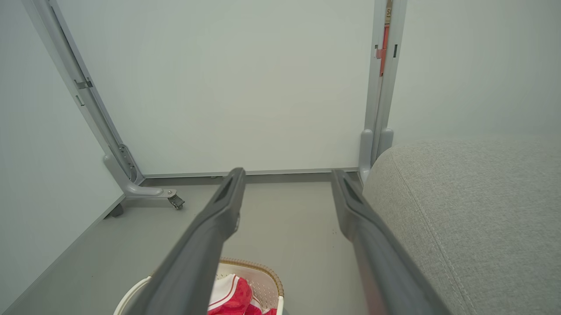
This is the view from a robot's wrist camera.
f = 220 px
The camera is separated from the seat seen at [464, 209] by 26.8 centimetres.
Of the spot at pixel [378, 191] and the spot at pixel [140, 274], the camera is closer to the spot at pixel [378, 191].
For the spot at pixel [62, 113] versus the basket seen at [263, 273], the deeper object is the spot at pixel [62, 113].
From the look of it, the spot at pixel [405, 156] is 40.7 centimetres from the camera.
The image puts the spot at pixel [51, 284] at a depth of 62.1 centimetres.
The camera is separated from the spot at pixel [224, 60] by 67.5 centimetres.
